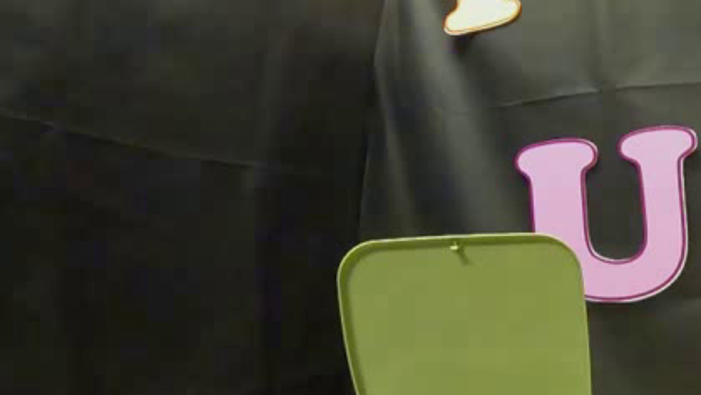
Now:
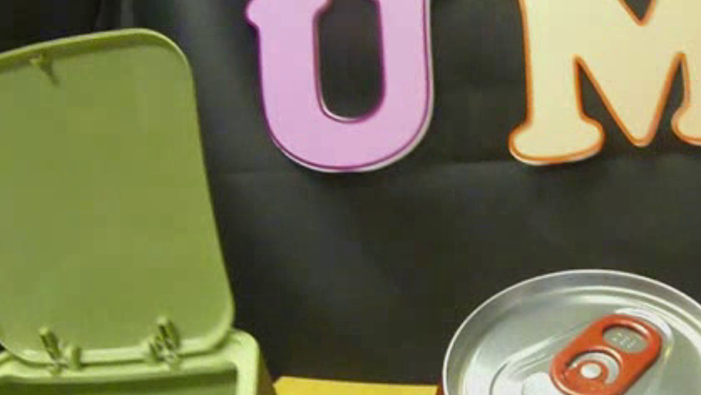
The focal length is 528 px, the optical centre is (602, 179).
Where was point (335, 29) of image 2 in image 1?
[600, 184]
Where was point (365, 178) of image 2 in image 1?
[626, 307]
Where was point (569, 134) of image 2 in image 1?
out of view
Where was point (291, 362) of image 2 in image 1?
out of view
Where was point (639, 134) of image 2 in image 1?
out of view
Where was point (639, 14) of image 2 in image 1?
out of view
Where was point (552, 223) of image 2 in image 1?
out of view
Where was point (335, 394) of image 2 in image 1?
out of view
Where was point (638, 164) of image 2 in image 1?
out of view
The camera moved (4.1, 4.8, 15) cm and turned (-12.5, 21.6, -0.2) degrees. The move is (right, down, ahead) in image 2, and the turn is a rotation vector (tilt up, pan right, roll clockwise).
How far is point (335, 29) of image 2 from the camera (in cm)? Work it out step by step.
Match in image 1: (600, 184)
Lens distortion: too large to triangulate
Depth by eye: about 58.8 cm
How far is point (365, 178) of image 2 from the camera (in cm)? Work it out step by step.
Match in image 1: (626, 307)
Lens distortion: too large to triangulate
Depth by eye: about 61.2 cm
